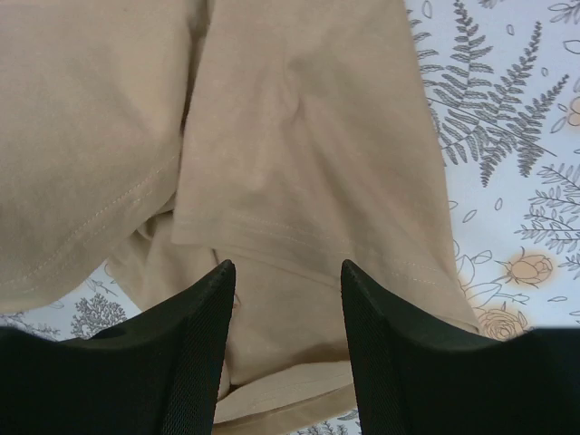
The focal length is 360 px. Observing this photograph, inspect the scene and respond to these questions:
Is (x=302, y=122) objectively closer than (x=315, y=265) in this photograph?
Yes

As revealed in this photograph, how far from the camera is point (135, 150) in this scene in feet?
0.616

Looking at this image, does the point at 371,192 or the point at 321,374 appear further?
the point at 321,374

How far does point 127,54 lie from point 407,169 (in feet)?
0.502

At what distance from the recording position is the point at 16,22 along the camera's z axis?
7.19 inches

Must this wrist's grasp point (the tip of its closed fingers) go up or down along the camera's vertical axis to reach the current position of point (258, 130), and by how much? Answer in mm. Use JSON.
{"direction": "up", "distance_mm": 64}

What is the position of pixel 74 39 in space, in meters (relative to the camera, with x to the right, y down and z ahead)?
(-0.114, -0.096, 0.185)

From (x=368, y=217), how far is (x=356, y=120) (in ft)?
0.144

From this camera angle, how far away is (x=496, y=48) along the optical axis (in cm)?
12.2

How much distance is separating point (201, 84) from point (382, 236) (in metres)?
0.115

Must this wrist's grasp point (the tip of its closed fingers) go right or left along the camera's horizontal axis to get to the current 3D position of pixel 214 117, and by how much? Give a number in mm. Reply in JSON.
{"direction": "left", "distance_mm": 37}

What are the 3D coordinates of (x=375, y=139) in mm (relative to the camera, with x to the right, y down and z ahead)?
(37, -36, 154)

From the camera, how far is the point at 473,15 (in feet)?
0.397

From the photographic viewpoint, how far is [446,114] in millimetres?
134

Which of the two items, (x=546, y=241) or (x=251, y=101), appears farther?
(x=251, y=101)

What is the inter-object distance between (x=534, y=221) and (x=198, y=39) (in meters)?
0.175

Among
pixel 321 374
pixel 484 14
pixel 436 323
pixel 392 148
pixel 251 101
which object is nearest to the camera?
pixel 436 323

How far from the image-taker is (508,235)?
14.1cm

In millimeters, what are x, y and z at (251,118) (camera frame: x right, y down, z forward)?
(-19, -51, 176)

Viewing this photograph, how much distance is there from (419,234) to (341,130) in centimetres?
5.8

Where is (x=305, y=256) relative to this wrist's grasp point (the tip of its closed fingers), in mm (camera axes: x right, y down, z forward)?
(10, 0, 40)

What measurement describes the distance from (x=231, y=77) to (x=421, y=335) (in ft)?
0.482

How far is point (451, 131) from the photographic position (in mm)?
135

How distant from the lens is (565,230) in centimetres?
13.5

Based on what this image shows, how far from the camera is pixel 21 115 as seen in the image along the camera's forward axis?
7.28 inches

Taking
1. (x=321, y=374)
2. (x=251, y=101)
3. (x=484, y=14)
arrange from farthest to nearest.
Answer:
(x=321, y=374)
(x=251, y=101)
(x=484, y=14)

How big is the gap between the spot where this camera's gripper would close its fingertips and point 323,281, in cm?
4.5
